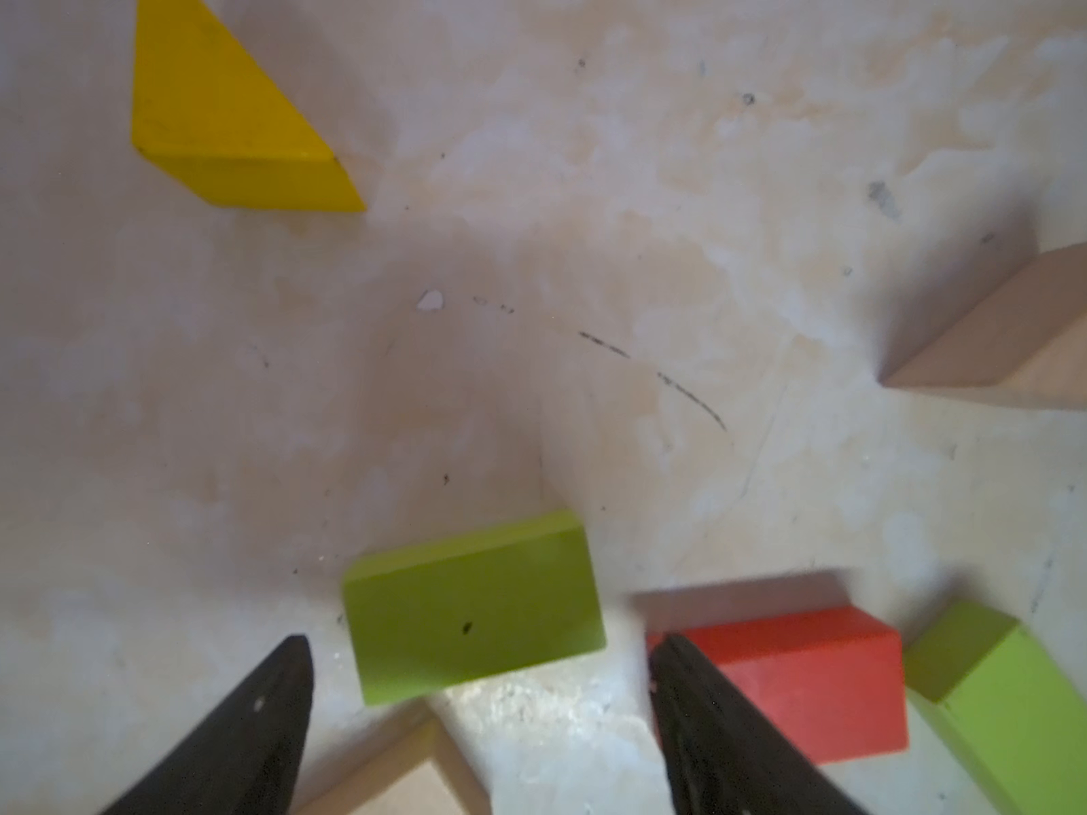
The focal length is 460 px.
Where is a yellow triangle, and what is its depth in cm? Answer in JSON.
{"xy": [225, 119], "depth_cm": 9.3}
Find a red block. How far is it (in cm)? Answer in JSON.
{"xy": [811, 678], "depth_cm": 11.4}
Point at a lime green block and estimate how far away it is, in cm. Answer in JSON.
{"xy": [475, 610], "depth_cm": 10.6}
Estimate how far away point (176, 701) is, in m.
0.12
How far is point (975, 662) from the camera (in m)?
0.12
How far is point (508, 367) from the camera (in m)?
0.12
